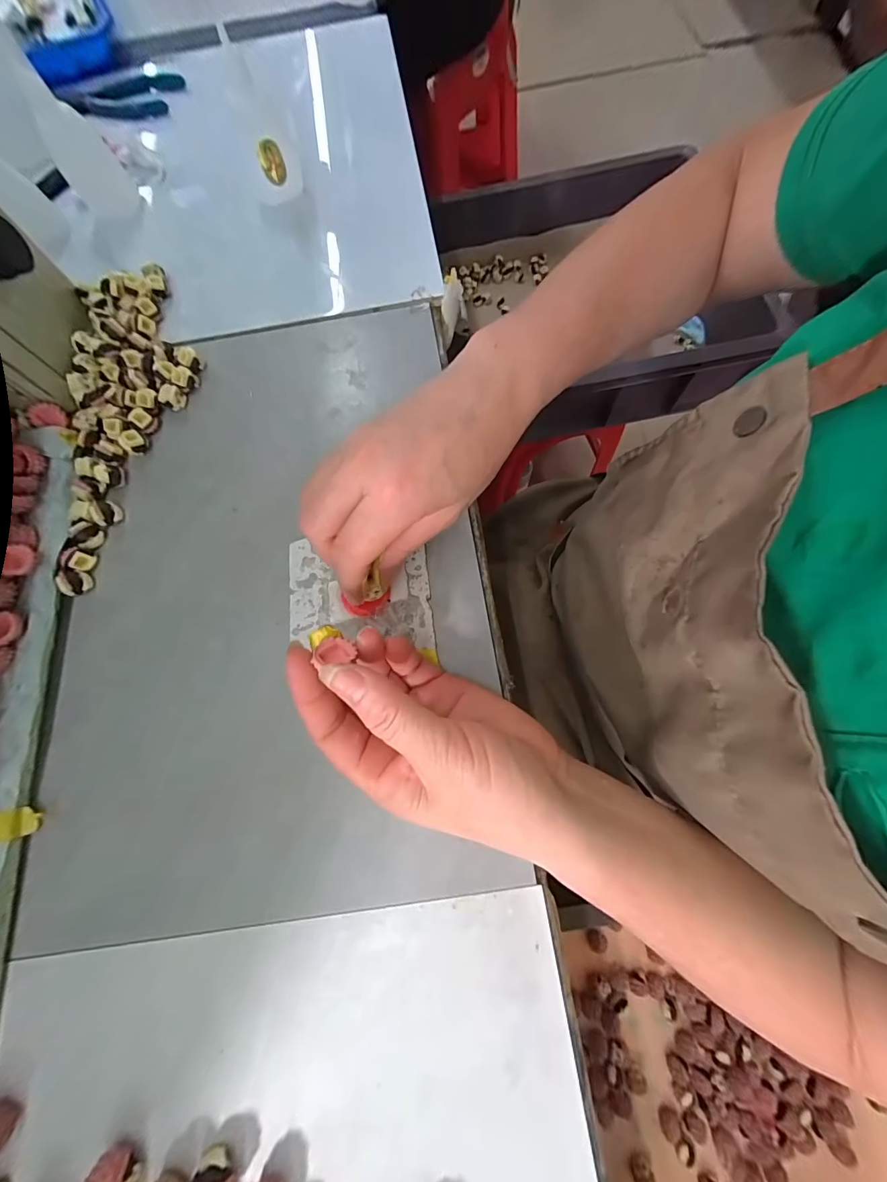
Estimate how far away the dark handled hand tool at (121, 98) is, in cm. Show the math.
Edge pixels: (62, 90), (185, 90)
Real size across the line of sight ≈ 12.0 cm
Apparent size = 185 - 62 = 123 px
Focal length ≈ 390 px
Depth = focal length · real size / apparent size = 390 · 12.0 / 123 = 38.0 cm
